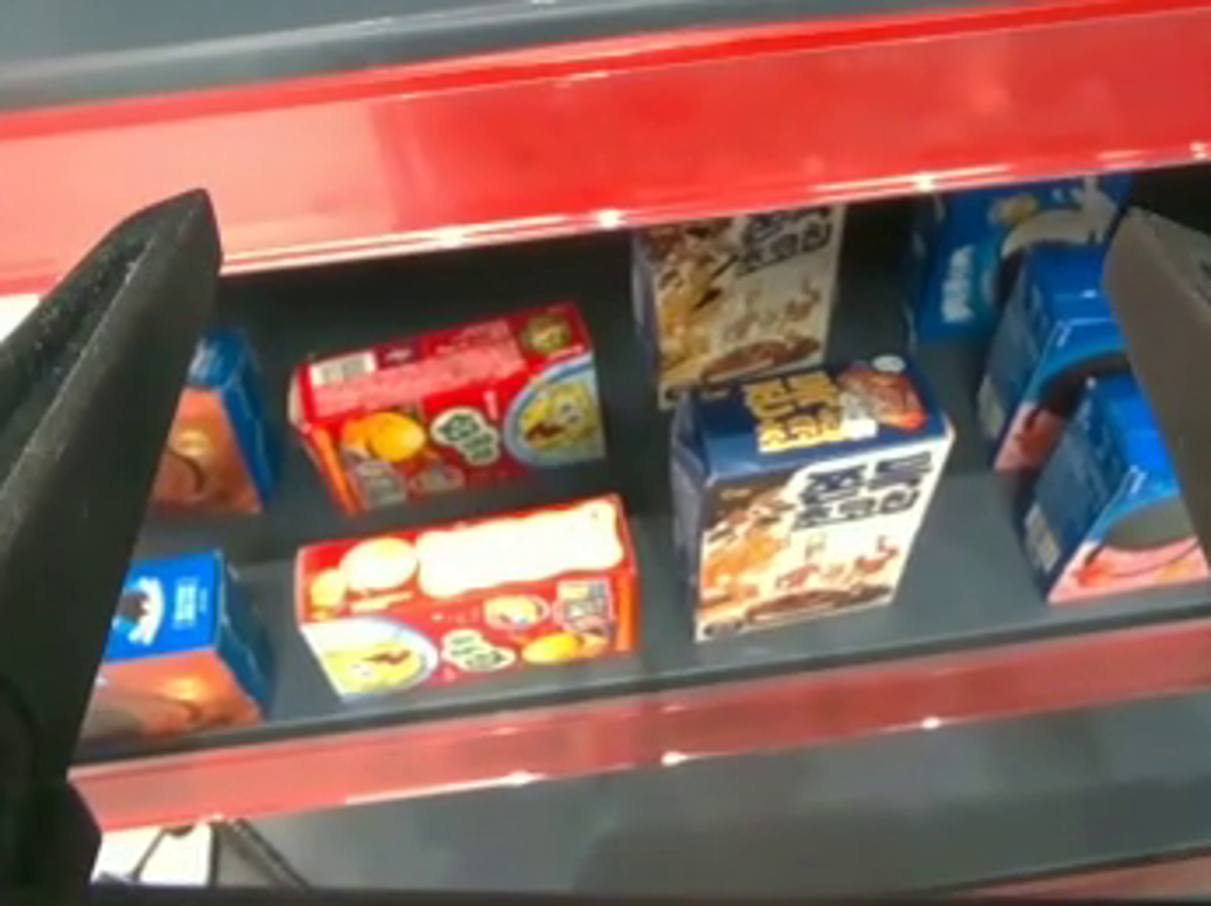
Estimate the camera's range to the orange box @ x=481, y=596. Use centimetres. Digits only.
52.6
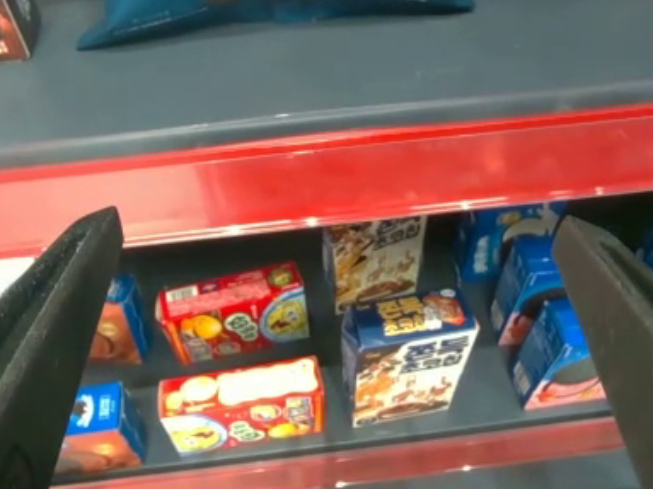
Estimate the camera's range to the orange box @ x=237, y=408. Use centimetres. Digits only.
52.7
